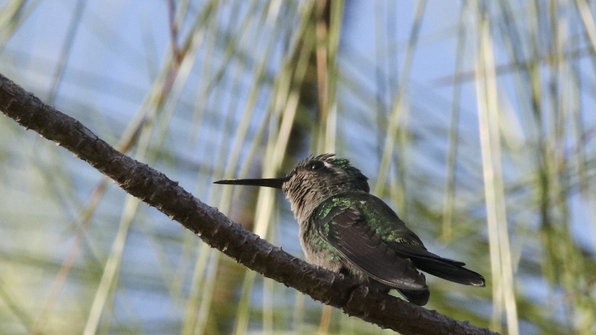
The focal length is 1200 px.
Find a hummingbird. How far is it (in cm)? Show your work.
Location: (357, 231)
Edge pixels: (216, 181), (484, 285)
Apparent span = √((484 − 216)² + (285 − 181)²) = 287 px
Actual span ≈ 8.6 cm
Distance = focal length × actual span / apparent span = 1200 × 8.6 / 287 = 36.0 cm
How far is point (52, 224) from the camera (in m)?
0.527
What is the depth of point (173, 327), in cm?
48.9
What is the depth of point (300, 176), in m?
0.410
